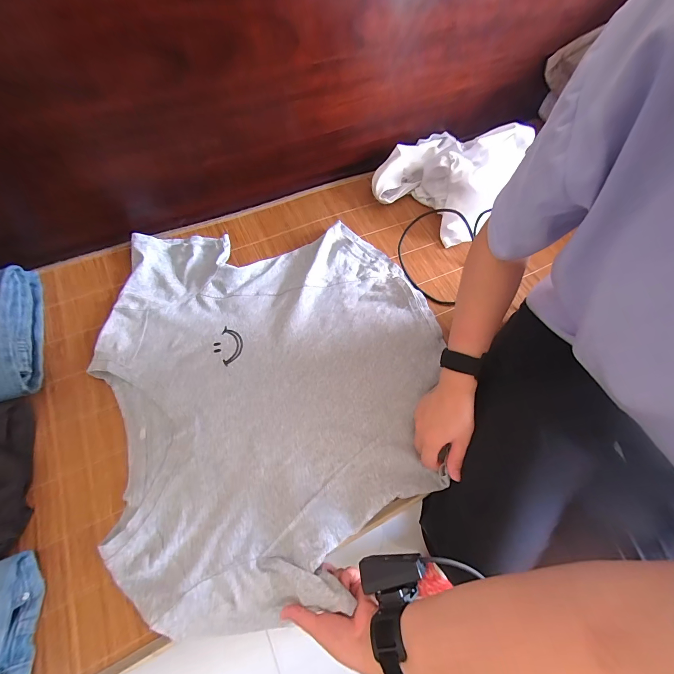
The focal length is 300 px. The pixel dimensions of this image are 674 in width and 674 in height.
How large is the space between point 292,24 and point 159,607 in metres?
0.71

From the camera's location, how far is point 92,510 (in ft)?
1.28

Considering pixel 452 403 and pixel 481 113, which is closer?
pixel 452 403

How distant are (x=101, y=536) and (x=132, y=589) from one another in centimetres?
7.8

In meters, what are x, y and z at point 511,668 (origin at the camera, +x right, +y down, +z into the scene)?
(0.126, 0.240, 0.219)

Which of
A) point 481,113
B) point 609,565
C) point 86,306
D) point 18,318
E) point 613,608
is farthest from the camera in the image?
point 481,113

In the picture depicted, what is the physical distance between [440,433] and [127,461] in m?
0.43

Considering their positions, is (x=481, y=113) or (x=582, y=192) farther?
(x=481, y=113)

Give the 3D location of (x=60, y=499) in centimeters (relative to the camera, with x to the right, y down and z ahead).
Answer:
(-36.0, 21.1, 39.4)

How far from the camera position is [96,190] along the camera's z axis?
0.50 meters

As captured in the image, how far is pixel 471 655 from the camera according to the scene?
0.779 ft

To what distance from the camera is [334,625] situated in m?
0.33

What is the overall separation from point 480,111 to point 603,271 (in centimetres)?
59.6

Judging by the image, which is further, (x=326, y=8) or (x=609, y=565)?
(x=326, y=8)

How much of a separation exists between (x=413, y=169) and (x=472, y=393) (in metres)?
0.47

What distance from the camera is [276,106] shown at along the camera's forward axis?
0.47 m

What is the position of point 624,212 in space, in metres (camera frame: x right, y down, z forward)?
(0.199, -0.086, 0.210)

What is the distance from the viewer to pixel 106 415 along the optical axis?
43.6 centimetres

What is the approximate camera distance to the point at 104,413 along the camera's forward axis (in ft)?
1.44

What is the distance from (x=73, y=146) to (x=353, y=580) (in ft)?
2.27

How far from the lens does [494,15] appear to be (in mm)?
486

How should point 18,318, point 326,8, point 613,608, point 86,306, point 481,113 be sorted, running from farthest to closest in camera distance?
point 481,113 → point 86,306 → point 18,318 → point 326,8 → point 613,608

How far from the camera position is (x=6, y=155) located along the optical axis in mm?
417
